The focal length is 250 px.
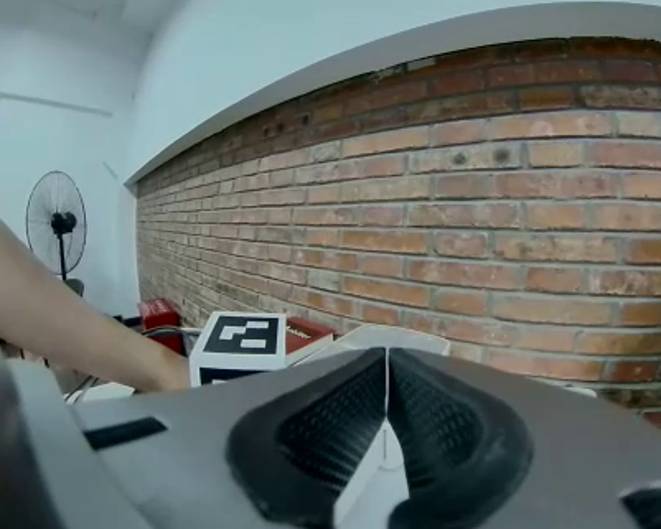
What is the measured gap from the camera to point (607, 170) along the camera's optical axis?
237 mm

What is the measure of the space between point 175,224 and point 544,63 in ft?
5.74

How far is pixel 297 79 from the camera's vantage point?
1.709 ft

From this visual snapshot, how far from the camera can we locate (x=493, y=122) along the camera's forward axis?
1.157ft

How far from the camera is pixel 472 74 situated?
0.36m

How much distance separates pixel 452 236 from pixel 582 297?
0.899 ft

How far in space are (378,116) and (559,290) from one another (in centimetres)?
54.0

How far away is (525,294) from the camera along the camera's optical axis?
0.37 meters

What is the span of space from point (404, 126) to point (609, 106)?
42.2 cm

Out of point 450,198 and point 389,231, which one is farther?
point 389,231

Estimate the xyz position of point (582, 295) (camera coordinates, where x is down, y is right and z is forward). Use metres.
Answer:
(0.077, 0.430, 0.301)

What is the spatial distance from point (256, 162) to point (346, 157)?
1.302 feet

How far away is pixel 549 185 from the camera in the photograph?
0.31m

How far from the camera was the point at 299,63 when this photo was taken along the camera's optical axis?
0.47m

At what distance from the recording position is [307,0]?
44.4 cm

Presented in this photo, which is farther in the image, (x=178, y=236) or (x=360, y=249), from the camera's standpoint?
(x=178, y=236)

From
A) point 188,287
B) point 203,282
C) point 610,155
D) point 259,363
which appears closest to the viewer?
point 259,363

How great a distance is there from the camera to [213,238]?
1071 mm

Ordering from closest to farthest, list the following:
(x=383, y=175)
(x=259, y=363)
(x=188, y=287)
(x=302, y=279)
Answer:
(x=259, y=363) → (x=383, y=175) → (x=302, y=279) → (x=188, y=287)

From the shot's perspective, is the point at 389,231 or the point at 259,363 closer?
the point at 259,363

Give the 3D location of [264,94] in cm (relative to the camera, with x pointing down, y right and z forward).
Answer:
(-45.6, -20.5, 60.2)

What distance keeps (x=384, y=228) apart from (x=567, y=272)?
1.253 feet

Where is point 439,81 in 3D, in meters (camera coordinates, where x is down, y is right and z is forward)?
(-0.389, 0.217, 0.403)
